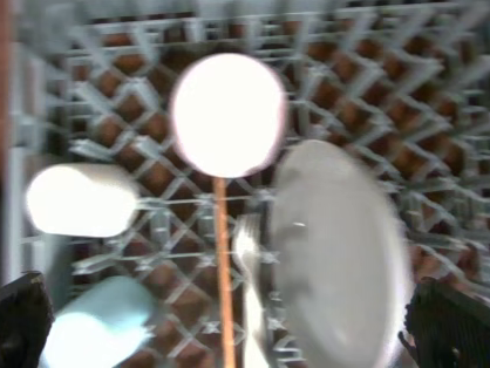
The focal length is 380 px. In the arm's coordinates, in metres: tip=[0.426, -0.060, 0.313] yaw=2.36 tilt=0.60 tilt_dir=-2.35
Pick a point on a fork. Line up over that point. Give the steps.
Fork: pixel (247, 256)
Spot straight below the gripper: (230, 238)
Error right in the picture ≈ 0.018 m
Error up in the picture ≈ -0.017 m
Picture right, in the arm's axes = (cos(yaw), sin(yaw)) = (cos(2.36), sin(2.36)) = (-0.710, 0.704)
Picture up, in the arm's axes = (-sin(yaw), cos(yaw)) = (-0.704, -0.710)
Move = error right * picture right + error up * picture up = 0.018 * (-0.710, 0.704) + (-0.017) * (-0.704, -0.710) = (-0.001, 0.025) m
Goal = tip + move = (0.426, -0.060) + (-0.001, 0.025) = (0.425, -0.035) m
Length of the move = sqrt((-0.001)^2 + 0.025^2) = 0.025 m
Lined up before the move (within 0.02 m)? 0.025 >= 0.02, so no
